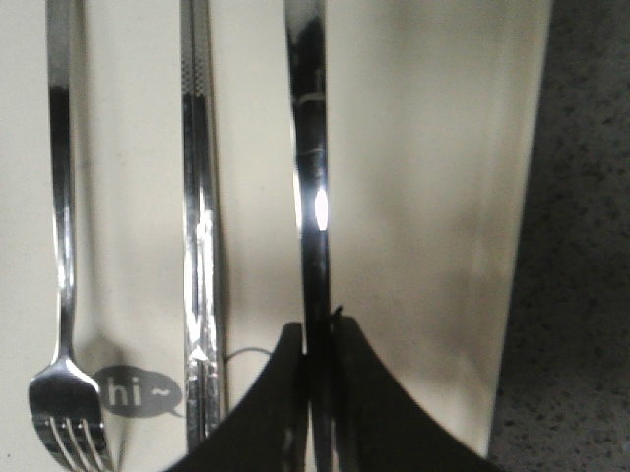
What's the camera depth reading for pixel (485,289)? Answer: Approx. 15.1 cm
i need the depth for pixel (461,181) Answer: Approx. 14.7 cm
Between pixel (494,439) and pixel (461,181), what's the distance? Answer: Approx. 8.4 cm
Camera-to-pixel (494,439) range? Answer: Approx. 15.8 cm
